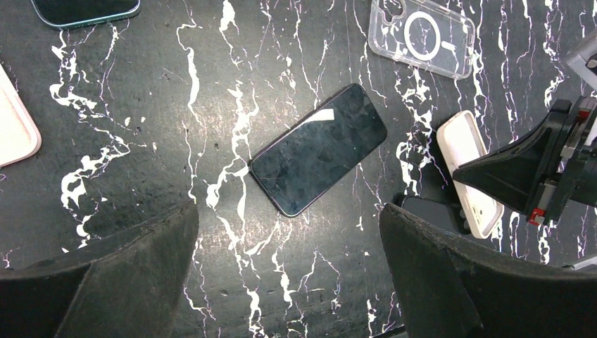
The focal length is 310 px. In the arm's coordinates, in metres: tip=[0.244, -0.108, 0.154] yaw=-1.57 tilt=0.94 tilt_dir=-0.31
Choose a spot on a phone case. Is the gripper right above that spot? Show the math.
Phone case: pixel (422, 34)
Where the gripper would land: (230, 191)
Error right in the image: about 0.222 m
Error up in the image: about 0.181 m
Image right, in the arm's axes = (cos(yaw), sin(yaw)) = (cos(-1.57), sin(-1.57)) = (0.001, -1.000)
Image up, in the arm's axes = (-sin(yaw), cos(yaw)) = (1.000, 0.001)
Move = error right * image right + error up * image up = 0.222 * (0.001, -1.000) + 0.181 * (1.000, 0.001) = (0.181, -0.222) m
Goal = tip + move = (0.244, -0.108) + (0.181, -0.222) = (0.425, -0.330) m
Distance to move = sqrt(0.181^2 + (-0.222)^2) = 0.286 m
Lined up (within 0.02 m)? 0.286 >= 0.02, so no
